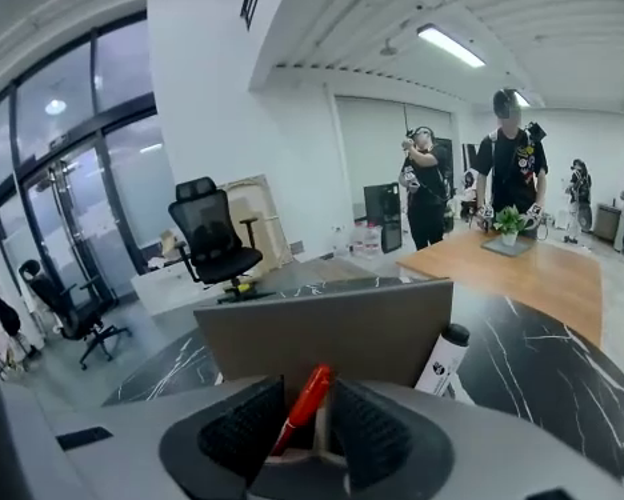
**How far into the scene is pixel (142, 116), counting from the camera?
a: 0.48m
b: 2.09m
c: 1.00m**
b

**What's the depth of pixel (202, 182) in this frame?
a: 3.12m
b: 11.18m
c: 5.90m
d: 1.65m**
d

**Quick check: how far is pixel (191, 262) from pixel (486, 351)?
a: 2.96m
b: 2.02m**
b

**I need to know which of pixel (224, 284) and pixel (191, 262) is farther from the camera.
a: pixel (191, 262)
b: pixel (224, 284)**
b

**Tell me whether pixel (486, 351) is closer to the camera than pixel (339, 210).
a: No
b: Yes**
b

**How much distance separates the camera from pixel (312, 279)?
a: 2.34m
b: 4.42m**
a

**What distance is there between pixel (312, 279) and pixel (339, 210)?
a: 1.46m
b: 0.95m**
a

